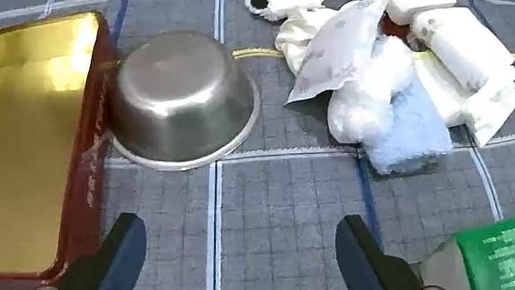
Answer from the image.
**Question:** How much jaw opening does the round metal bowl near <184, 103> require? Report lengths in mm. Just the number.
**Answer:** 114

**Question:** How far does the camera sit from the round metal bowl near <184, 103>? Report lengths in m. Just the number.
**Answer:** 0.261

